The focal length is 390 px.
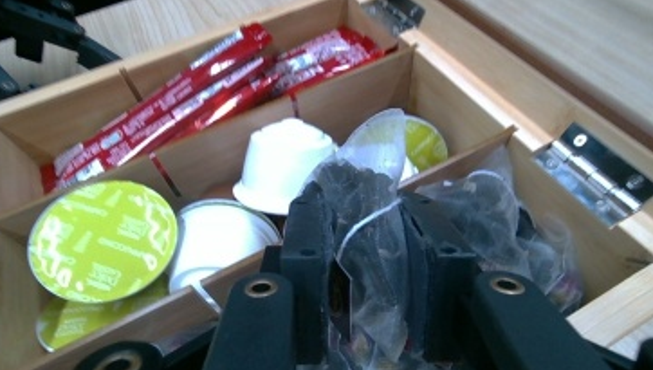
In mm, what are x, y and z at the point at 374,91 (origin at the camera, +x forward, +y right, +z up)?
(206, 25, 49)

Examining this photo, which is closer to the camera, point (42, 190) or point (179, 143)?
point (179, 143)

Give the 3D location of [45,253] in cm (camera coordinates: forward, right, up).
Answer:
(14.5, -10.5, -2.6)

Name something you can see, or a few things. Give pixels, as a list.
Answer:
- clear tea bag [377, 240]

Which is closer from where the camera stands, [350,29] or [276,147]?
[276,147]

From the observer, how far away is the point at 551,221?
0.157 metres

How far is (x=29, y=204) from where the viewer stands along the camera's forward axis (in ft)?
0.528

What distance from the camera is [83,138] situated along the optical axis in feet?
0.733

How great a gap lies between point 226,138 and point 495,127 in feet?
0.395

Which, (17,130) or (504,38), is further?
(17,130)

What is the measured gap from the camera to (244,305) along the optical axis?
0.062 metres

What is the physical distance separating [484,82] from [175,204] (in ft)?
0.524

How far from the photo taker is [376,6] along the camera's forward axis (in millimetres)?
229

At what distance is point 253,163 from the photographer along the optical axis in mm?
173

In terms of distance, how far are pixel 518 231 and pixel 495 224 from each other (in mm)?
21

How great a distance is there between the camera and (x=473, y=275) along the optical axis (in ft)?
0.238

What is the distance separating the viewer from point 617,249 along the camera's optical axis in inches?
5.40

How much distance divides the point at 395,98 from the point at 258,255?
0.127 m
